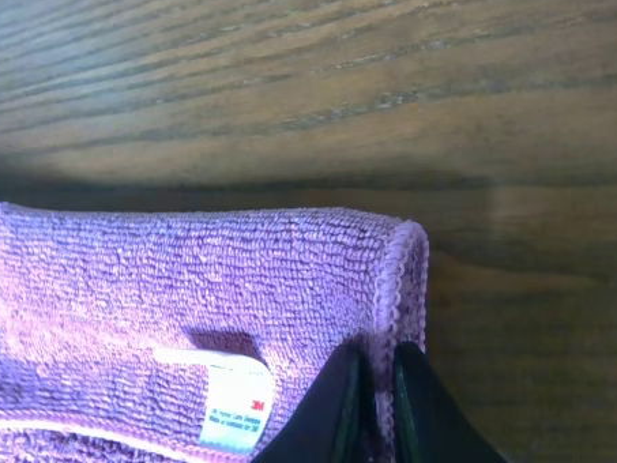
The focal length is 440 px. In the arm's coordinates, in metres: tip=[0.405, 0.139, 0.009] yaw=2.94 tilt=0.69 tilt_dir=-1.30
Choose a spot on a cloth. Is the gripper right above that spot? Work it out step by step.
Cloth: pixel (76, 290)
Spot straight below the gripper: (369, 378)
Error right in the image: about -0.090 m
Error up in the image: about 0.018 m
Image right, in the arm's axes = (cos(yaw), sin(yaw)) = (cos(2.94), sin(2.94)) = (-0.980, 0.200)
Image up, in the arm's axes = (-sin(yaw), cos(yaw)) = (-0.200, -0.980)
Move = error right * image right + error up * image up = -0.090 * (-0.980, 0.200) + 0.018 * (-0.200, -0.980) = (0.085, -0.036) m
Goal = tip + move = (0.405, 0.139) + (0.085, -0.036) = (0.490, 0.103) m
Length of the move = sqrt(0.085^2 + (-0.036)^2) = 0.092 m
Lined up (within 0.02 m)? 0.092 >= 0.02, so no
